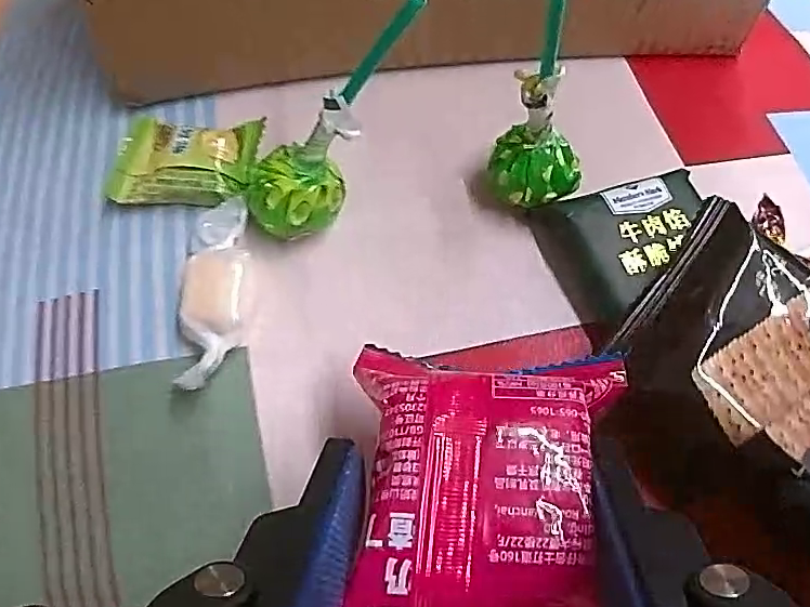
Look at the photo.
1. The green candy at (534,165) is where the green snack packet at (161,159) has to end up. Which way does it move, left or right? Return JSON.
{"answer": "right"}
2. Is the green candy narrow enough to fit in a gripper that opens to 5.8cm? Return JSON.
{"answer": true}
